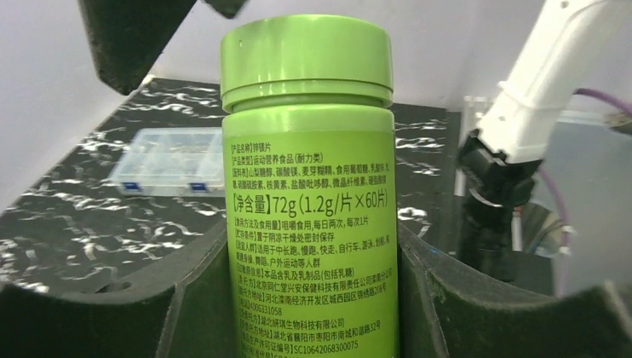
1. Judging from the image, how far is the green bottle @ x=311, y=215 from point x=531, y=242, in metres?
I'd say 0.509 metres.
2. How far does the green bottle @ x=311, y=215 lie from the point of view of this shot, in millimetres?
Looks like 87 millimetres.
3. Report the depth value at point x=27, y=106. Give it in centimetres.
It's 66.1 centimetres away.
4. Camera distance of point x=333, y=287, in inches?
Depth: 3.5 inches.
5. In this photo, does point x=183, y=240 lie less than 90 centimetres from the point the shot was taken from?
Yes.
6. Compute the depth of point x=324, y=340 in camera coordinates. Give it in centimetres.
8.9 centimetres, roughly.
